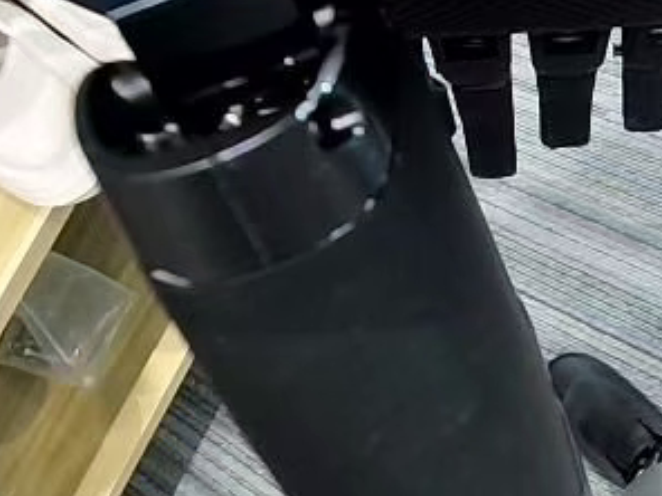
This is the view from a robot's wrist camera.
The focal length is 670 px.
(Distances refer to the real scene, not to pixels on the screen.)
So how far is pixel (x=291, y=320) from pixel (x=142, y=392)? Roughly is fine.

About 0.61 metres, straight-line.

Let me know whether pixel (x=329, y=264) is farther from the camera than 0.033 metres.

Yes

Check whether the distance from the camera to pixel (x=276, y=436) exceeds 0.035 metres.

Yes

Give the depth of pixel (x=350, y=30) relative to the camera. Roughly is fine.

It's roughly 0.06 metres from the lens.

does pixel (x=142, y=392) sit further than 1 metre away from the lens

No

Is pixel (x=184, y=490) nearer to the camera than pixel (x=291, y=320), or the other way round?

pixel (x=291, y=320)

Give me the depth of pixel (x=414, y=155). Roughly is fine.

The camera is 0.07 metres from pixel (x=414, y=155).

